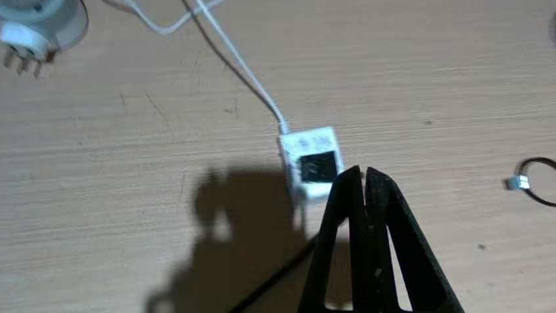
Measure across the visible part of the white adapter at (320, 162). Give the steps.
Actual size ≈ 4.3 cm
Edge pixels: (285, 170), (341, 158)
Apparent size = √((341 - 285)² + (170 - 158)²) = 57 px
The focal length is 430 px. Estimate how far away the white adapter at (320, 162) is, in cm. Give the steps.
Distance from the camera = focal length × actual size / apparent size = 430 × 4.3 / 57 = 32.4 cm
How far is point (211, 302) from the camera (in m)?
0.314
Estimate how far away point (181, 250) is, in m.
0.321
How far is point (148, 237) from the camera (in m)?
0.321
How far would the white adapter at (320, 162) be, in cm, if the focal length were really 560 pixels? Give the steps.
Distance from the camera = focal length × actual size / apparent size = 560 × 4.3 / 57 = 42.2 cm
